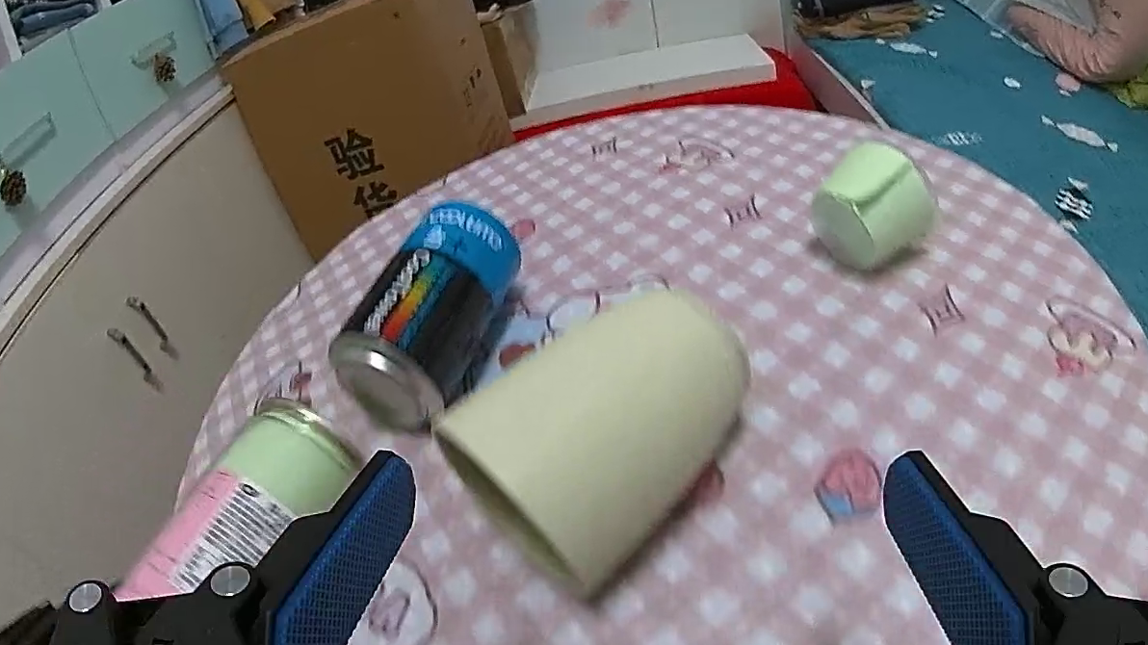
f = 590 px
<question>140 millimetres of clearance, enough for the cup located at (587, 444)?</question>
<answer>yes</answer>
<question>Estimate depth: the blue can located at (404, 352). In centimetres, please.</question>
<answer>Looks like 24.3 centimetres.</answer>
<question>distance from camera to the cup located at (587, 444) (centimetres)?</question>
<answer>Roughly 17.5 centimetres from the viewpoint.</answer>
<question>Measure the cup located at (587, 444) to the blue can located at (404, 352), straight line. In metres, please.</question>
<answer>Close to 0.113 metres.</answer>
